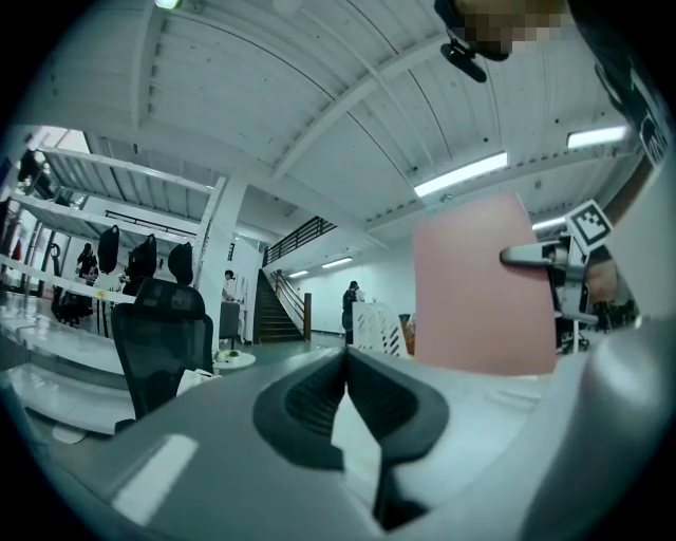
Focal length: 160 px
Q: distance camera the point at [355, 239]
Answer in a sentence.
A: The point at [355, 239] lies at roughly 12.3 ft from the camera.
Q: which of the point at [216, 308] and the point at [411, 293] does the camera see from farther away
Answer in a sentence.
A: Between the point at [216, 308] and the point at [411, 293], the one lying at greater depth is the point at [411, 293].
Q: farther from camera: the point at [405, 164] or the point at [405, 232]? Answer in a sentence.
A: Given the point at [405, 164] and the point at [405, 232], the farther one from the lens is the point at [405, 232].
